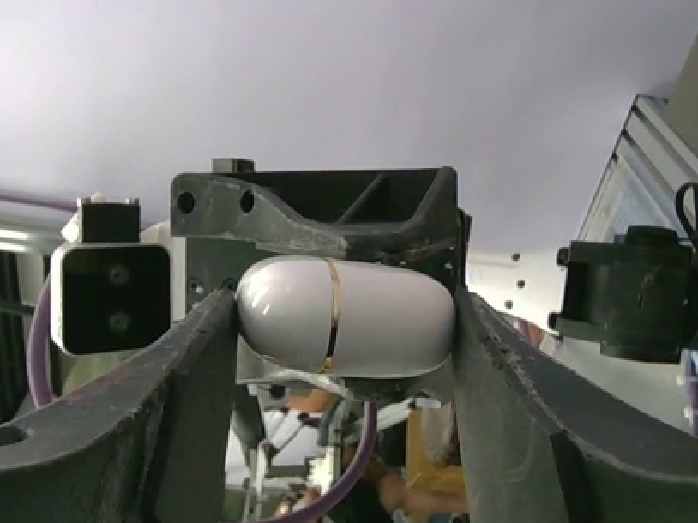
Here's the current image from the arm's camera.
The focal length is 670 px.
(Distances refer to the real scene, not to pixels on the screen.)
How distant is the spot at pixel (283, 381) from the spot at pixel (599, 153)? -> 64.3 centimetres
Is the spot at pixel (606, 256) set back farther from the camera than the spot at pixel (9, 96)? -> no
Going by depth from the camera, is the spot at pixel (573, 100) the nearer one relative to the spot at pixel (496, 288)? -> no
